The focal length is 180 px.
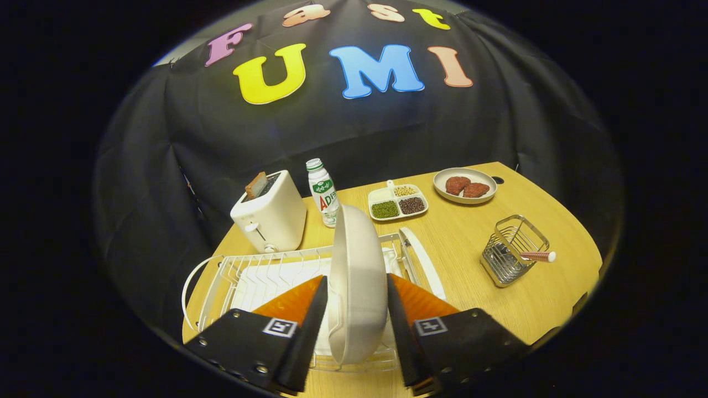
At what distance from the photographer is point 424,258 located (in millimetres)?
184

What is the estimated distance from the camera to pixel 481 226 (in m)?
0.347

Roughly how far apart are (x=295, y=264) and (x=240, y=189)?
554 mm

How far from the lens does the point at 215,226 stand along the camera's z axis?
74.2cm

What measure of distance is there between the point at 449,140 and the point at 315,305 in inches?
33.85

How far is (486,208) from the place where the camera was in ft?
1.275

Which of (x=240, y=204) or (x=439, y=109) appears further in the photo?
(x=439, y=109)

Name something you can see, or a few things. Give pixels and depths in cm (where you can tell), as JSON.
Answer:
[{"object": "small white bottle", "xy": [323, 194], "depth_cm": 40.8}, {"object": "wooden table", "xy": [486, 304], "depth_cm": 19.7}, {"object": "white plate", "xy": [359, 259]}, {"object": "spoon", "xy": [537, 256]}, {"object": "metal wire basket", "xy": [512, 251]}, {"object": "white toaster", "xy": [269, 218], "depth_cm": 33.7}]

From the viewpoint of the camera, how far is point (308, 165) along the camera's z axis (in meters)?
0.382

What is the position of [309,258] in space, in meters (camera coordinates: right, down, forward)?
(-0.108, 0.132, 0.375)

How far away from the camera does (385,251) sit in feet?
1.157

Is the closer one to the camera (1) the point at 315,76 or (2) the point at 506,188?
(2) the point at 506,188

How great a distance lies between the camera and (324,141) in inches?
25.71

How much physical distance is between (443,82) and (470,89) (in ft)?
0.523

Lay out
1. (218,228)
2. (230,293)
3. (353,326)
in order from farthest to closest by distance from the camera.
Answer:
(218,228) > (230,293) > (353,326)

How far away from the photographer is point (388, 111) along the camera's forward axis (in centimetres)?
62.4

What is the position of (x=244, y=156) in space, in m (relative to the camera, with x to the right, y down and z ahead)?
(-0.474, -0.238, 0.617)

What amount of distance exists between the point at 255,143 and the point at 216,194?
349mm
